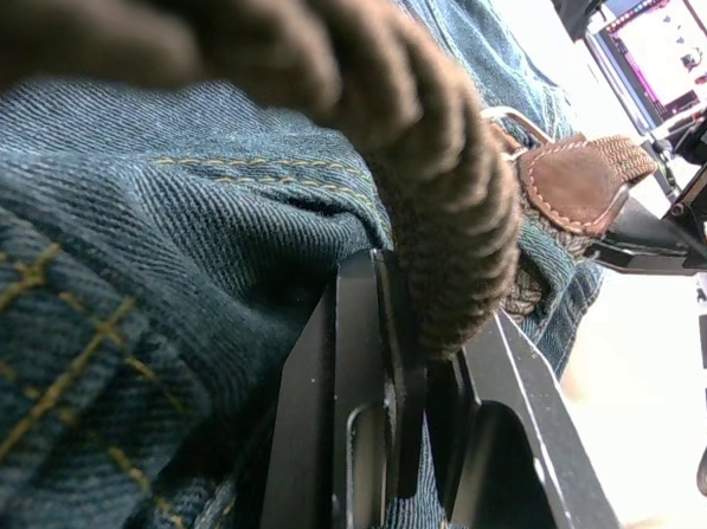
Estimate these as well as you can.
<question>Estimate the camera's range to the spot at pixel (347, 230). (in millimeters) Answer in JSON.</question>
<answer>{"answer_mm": 99}</answer>
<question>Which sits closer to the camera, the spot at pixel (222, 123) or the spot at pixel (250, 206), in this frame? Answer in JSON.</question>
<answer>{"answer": "spot at pixel (250, 206)"}</answer>
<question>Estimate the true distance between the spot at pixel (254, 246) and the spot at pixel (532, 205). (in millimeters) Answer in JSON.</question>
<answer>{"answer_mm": 71}</answer>
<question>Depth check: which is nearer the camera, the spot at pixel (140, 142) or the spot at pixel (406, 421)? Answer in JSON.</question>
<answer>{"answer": "spot at pixel (406, 421)"}</answer>
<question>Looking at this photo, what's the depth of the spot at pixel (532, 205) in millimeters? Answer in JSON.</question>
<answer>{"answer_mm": 114}</answer>
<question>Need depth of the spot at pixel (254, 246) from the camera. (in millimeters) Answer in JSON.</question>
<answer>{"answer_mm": 82}</answer>
